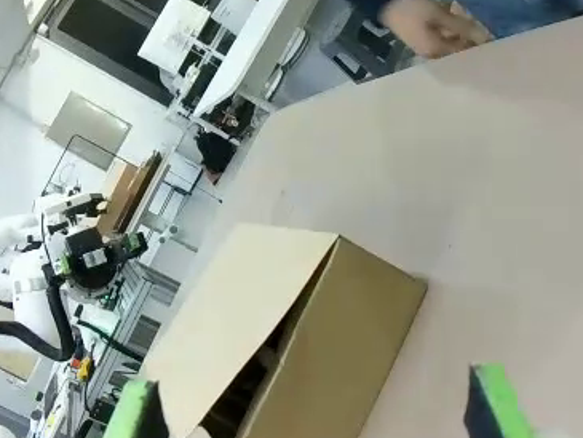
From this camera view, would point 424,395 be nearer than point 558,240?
No

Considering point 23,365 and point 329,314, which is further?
point 23,365

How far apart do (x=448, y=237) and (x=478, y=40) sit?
0.285 meters

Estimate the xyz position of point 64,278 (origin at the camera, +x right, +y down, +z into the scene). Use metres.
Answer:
(-0.331, 0.087, 0.799)

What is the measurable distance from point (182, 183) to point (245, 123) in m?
0.921

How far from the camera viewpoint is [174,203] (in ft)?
18.497

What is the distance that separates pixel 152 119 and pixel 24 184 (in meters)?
1.509

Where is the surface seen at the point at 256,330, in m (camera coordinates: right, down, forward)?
(-0.026, 0.083, 0.428)

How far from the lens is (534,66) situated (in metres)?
0.427

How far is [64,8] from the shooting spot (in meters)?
5.521

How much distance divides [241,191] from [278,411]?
66.3 cm

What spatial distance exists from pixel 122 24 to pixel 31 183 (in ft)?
6.294

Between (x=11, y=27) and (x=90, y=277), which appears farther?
(x=11, y=27)

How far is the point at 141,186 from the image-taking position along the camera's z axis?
2308mm

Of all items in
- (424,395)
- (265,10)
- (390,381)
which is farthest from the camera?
(265,10)

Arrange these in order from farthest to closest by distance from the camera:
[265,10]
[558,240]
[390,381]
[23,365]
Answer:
1. [23,365]
2. [265,10]
3. [390,381]
4. [558,240]

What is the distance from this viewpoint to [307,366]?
389 mm

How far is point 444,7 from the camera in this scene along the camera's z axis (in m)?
0.591

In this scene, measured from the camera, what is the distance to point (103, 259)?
0.789 m

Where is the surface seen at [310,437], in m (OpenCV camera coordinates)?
(0.014, 0.155, 0.392)

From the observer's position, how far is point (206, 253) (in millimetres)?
1049

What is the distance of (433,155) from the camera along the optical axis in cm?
50.7

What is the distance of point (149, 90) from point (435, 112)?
572.3 centimetres
